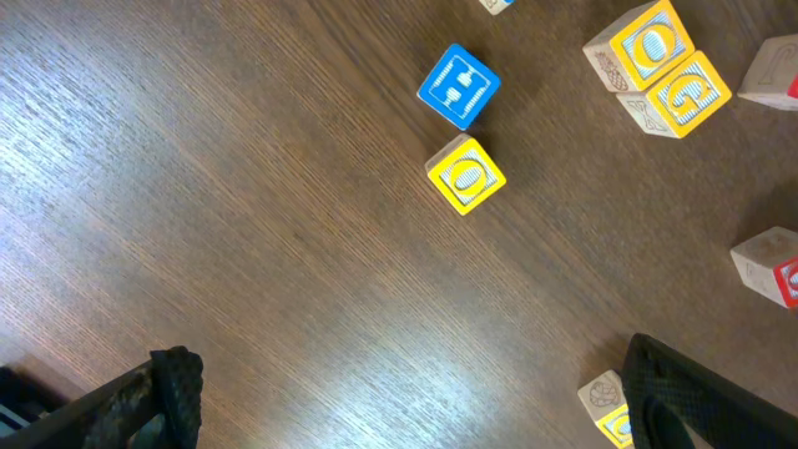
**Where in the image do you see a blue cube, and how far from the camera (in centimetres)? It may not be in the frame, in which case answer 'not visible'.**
(458, 85), 20 cm

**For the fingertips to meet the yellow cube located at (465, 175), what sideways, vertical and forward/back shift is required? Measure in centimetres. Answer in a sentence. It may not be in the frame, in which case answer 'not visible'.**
To touch the yellow cube located at (465, 175), the robot must shift its gripper 3 cm to the right, 0 cm up and 13 cm forward.

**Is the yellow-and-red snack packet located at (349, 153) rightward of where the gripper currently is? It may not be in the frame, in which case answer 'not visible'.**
not visible

